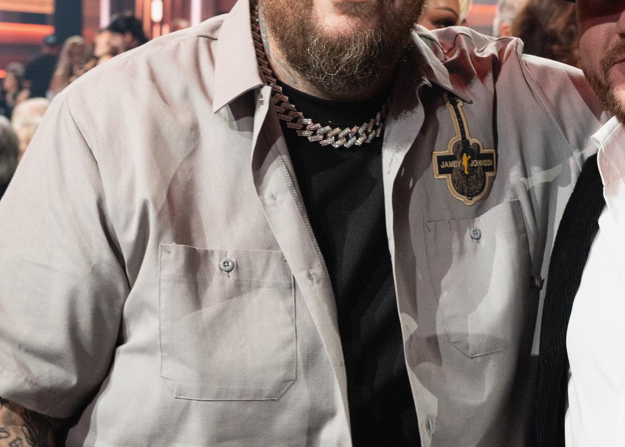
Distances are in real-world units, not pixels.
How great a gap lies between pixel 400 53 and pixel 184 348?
54 cm

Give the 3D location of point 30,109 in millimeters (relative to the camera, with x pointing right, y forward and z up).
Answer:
(-1522, 6328, 619)

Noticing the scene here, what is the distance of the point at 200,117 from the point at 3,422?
506 mm

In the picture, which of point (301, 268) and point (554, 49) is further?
point (554, 49)

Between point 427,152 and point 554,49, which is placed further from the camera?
point 554,49

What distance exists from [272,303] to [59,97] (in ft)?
1.34

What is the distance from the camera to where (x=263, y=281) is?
1579 millimetres

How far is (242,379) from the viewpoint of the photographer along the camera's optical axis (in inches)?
60.6

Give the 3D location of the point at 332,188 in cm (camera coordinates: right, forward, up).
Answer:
(3, 168, 5)

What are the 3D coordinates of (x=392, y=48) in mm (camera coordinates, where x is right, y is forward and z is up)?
(118, 1618, 257)

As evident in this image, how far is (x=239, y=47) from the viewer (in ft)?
5.42

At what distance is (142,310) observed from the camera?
1.57m

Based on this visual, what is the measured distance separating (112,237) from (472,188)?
54cm

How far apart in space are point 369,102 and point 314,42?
152mm

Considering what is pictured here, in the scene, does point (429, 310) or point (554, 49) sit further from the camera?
point (554, 49)

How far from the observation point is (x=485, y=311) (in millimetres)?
1647

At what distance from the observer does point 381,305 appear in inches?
64.0

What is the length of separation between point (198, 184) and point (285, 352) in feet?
0.89

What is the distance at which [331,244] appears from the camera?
1652 millimetres

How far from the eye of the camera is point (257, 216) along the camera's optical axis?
1.59 meters

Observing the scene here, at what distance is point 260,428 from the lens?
1.55 m
